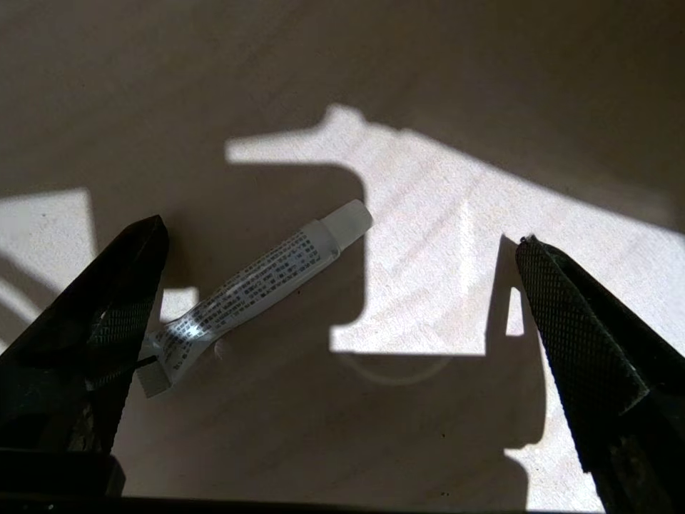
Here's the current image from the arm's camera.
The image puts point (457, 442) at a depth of 13 centimetres.
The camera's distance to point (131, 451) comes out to 12 centimetres.
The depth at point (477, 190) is 13 centimetres.
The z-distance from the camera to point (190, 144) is 12 centimetres.
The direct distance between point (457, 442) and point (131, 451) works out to 9 centimetres.
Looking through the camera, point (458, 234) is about 13 centimetres away.
